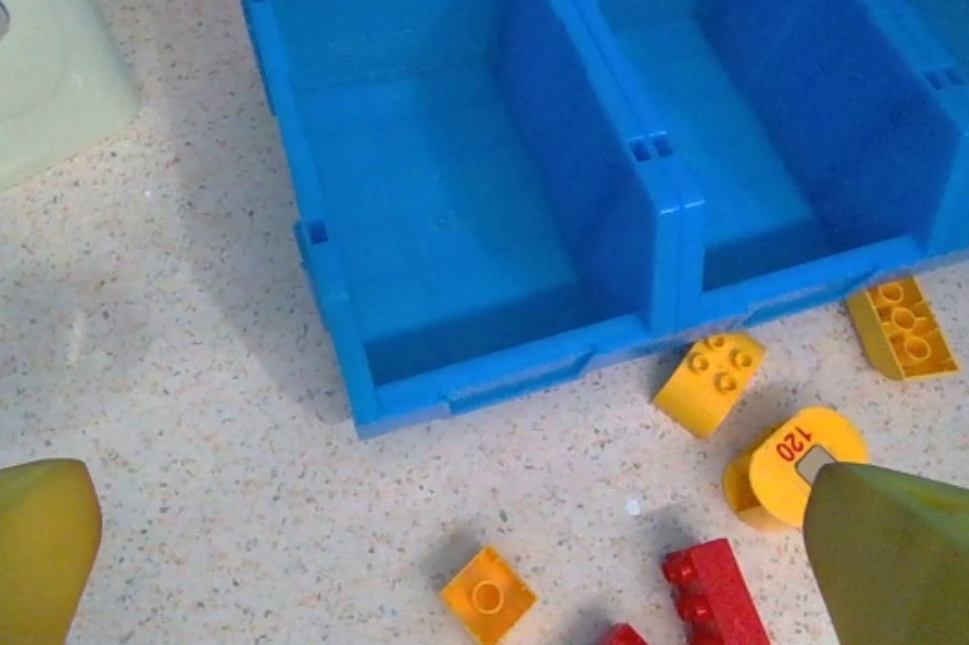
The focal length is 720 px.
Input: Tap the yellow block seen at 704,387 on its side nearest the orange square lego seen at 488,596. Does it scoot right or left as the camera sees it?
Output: Right.
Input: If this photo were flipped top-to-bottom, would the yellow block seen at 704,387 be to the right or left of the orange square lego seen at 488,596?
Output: Right.
